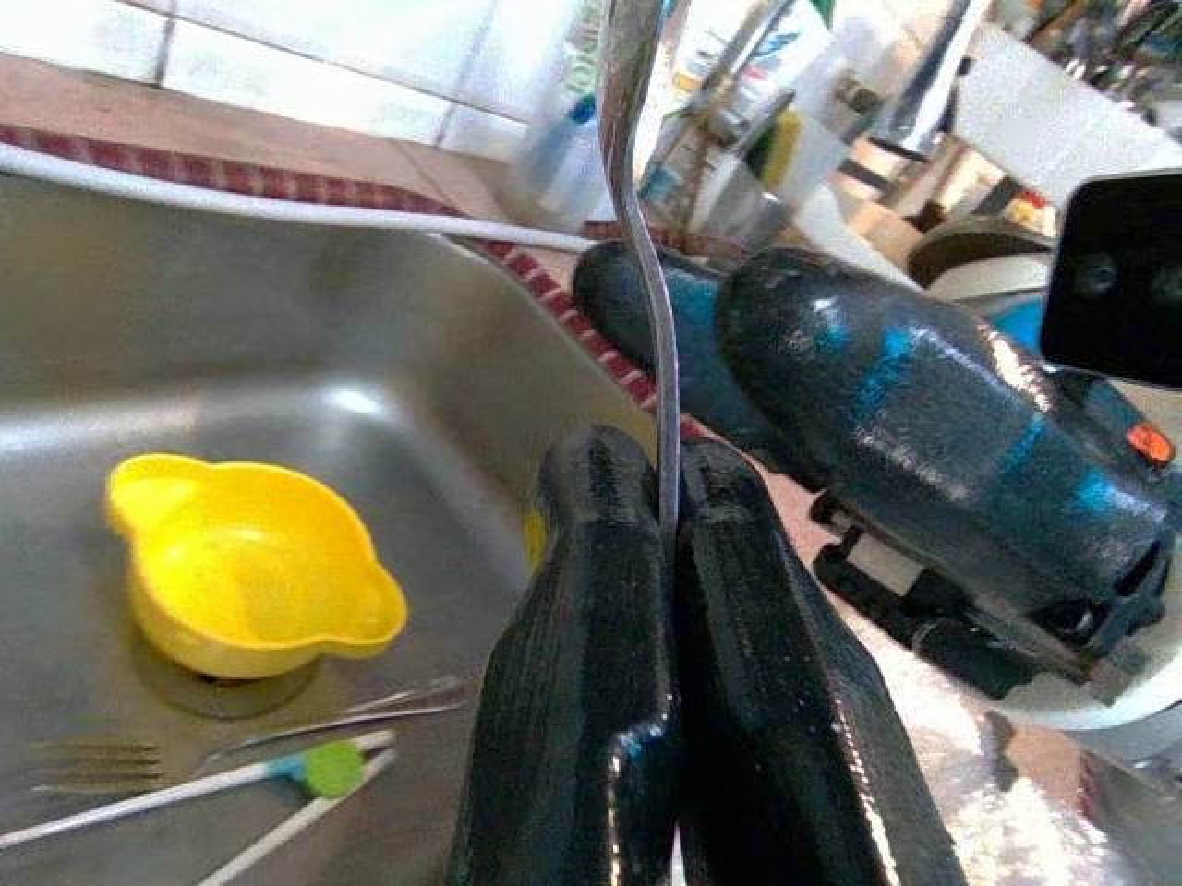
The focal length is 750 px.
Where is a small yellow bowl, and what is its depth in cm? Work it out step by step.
Pixel: (250, 582)
Edge pixels: (237, 462), (280, 675)
Size in the image = √((280 − 237)² + (675 − 462)²) = 217 px
Real size ≈ 10.8 cm
Distance from the camera = focal length × real size ÷ size in the image = 750 × 10.8 ÷ 217 = 37.3 cm
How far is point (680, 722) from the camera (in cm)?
6.1
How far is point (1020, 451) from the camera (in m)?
0.095
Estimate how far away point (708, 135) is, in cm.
68.3
